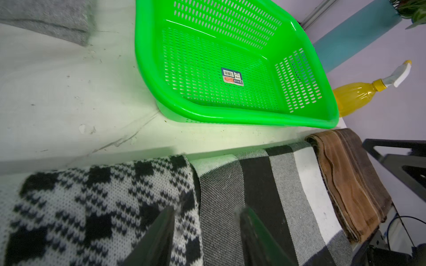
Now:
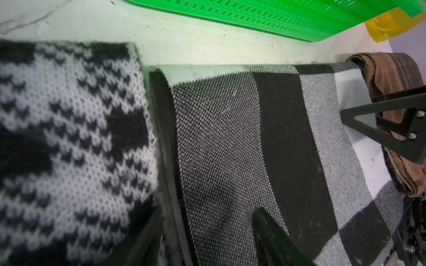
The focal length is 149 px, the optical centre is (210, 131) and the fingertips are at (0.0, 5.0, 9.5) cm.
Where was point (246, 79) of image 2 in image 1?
[236, 165]
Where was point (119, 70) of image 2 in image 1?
[183, 172]
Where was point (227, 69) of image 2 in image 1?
[225, 160]
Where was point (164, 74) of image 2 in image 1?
[195, 169]
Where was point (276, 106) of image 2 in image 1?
[254, 179]
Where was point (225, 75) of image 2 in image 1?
[224, 165]
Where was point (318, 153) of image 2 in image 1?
[283, 209]
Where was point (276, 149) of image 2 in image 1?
[254, 208]
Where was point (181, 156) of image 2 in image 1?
[201, 214]
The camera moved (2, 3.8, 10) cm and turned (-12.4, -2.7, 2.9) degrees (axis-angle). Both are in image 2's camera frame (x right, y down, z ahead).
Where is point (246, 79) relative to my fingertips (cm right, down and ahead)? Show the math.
Match in image 1: (236, 165)
Lens distortion: small, but non-square pixels can throw off triangulation
Estimated depth ≈ 12.6 cm
Right of the camera ≈ 3.0 cm
Down from the camera ≈ -4.1 cm
From the fingertips = (right, down, depth) - fingertips = (3.0, -4.1, 12.6) - (0.0, 5.0, 9.5) = (3.0, -9.1, 3.1) cm
Is that point where the fingertips would close? no
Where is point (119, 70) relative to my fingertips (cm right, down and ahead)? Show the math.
Match in image 1: (183, 172)
Lens distortion: small, but non-square pixels can throw off triangulation
Estimated depth ≈ 7.7 cm
Right of the camera ≈ -4.7 cm
Down from the camera ≈ -2.9 cm
From the fingertips = (right, down, depth) - fingertips = (-4.7, -2.9, 7.7) - (0.0, 5.0, 9.5) = (-4.7, -7.9, -1.8) cm
Is that point where the fingertips would close? no
